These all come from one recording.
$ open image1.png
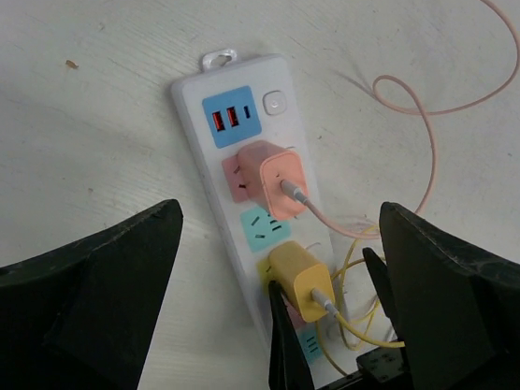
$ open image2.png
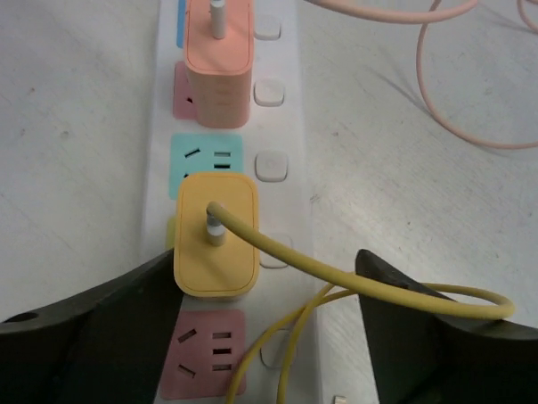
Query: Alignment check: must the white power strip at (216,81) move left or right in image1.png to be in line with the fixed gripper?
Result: Right
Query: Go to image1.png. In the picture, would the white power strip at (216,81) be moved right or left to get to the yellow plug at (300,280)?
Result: Right
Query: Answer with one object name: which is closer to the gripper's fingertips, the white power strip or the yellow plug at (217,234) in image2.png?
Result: The yellow plug
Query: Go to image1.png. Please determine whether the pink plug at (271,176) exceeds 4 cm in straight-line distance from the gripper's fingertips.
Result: Yes
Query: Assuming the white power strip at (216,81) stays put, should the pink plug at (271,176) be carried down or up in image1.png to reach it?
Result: Up
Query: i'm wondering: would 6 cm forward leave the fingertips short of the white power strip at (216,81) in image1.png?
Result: Yes
